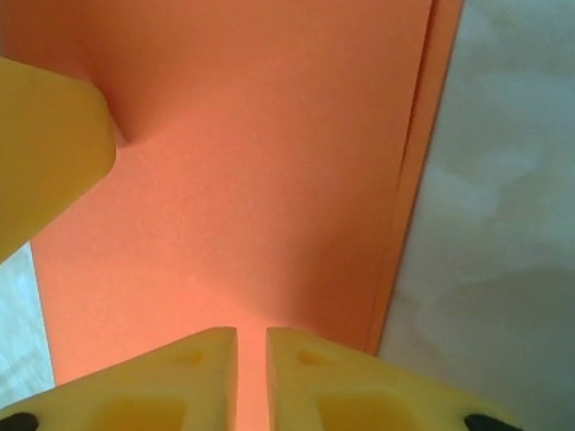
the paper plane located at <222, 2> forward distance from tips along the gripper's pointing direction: 2.9 centimeters
